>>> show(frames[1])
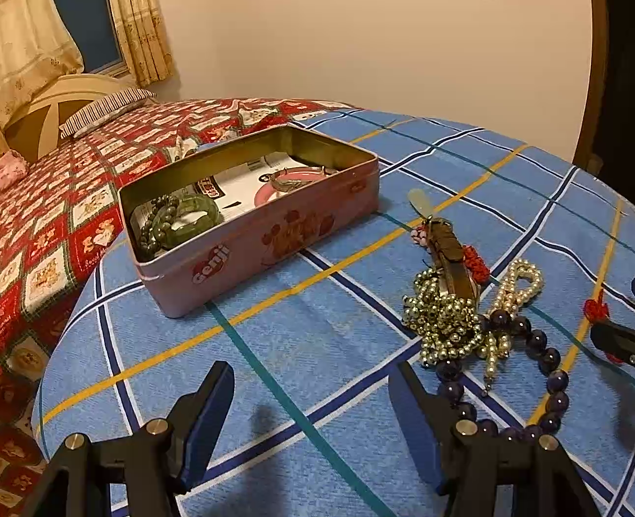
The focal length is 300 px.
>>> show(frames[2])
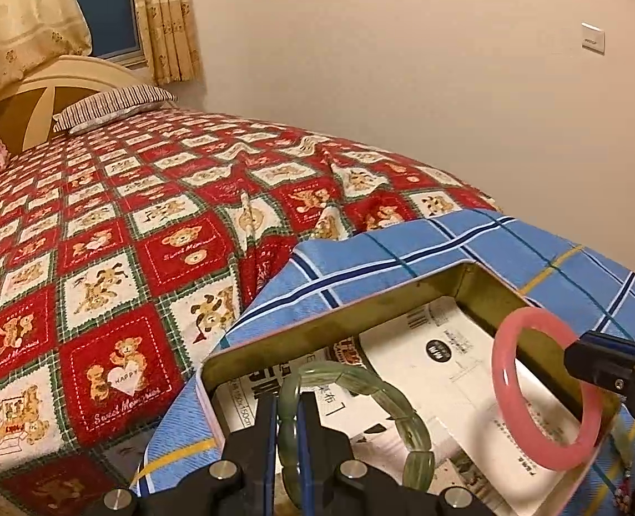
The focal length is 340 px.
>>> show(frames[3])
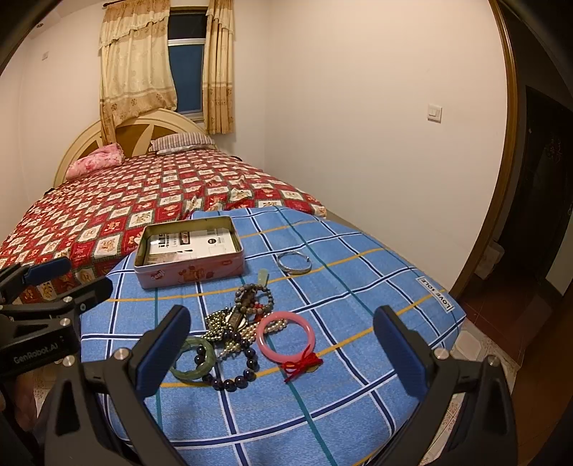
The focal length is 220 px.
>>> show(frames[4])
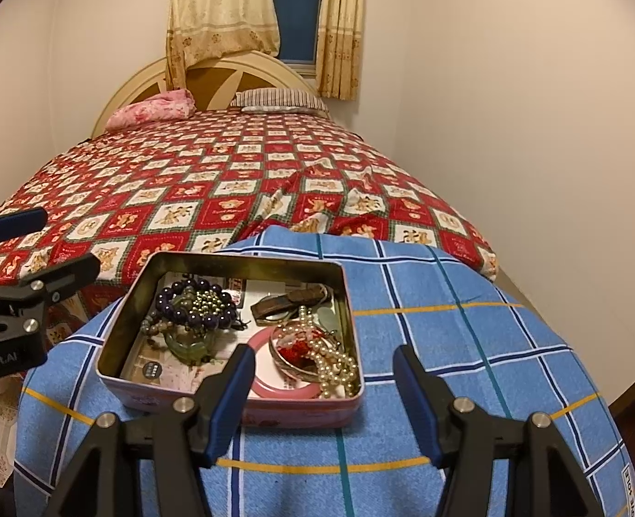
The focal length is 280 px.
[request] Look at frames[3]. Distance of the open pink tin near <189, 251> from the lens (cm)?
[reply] 43cm
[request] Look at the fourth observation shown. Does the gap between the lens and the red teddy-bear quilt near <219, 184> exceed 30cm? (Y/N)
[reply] Y
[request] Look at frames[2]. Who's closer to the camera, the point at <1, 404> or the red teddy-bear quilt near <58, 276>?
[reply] the point at <1, 404>
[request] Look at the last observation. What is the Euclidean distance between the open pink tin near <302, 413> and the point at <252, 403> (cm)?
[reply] 3cm
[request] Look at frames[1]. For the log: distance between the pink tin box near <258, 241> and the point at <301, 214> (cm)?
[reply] 4cm
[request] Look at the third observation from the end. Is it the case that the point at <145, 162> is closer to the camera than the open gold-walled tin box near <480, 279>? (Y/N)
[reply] N
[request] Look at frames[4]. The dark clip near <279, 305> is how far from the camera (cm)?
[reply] 27cm
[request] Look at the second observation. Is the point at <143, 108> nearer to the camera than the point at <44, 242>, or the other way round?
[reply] the point at <44, 242>
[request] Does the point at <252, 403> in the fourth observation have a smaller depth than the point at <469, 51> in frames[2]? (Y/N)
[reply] Y
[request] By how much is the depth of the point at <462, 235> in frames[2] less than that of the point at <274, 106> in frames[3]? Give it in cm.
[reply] 180cm
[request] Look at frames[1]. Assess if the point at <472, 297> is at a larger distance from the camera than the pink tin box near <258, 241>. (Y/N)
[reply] N
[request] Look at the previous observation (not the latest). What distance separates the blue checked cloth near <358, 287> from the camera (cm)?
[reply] 36cm
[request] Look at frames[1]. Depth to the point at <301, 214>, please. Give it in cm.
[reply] 21cm
